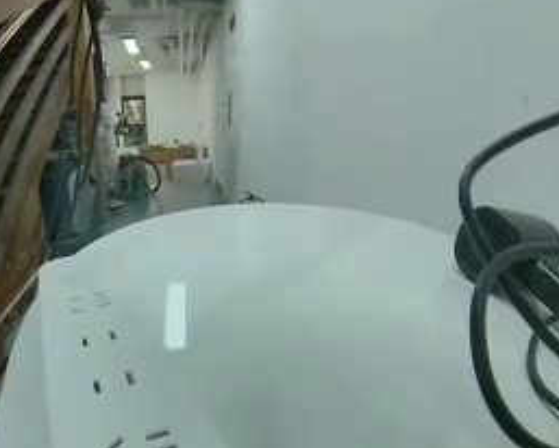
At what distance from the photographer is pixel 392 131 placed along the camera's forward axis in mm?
852

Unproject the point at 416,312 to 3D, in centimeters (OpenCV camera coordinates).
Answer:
(10.8, 6.2, 26.0)

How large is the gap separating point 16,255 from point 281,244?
1.538 m

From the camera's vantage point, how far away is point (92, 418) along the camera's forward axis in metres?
0.076

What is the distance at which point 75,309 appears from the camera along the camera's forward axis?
4.59 inches

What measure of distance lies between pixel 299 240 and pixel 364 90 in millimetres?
761

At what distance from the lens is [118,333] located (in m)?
0.109

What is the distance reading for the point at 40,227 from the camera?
1.587 metres

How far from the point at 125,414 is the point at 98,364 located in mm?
24

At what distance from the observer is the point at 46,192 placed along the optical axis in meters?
1.756

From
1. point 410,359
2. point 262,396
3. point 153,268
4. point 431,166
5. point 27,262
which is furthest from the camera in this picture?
point 27,262

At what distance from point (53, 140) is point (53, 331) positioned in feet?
7.511

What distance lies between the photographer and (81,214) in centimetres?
198.9

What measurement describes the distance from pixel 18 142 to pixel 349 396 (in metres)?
1.984

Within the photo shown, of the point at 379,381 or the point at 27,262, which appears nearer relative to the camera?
the point at 379,381

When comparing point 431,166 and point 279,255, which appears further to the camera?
point 431,166

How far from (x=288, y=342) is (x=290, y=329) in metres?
0.013

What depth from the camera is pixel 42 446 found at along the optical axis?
0.283 feet

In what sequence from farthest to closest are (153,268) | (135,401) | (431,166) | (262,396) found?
(431,166) > (153,268) > (262,396) > (135,401)

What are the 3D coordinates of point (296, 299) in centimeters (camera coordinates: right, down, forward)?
(1.4, 5.4, 24.7)

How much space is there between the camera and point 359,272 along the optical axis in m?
0.314

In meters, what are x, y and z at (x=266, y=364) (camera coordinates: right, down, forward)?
(-0.004, 0.076, 0.173)
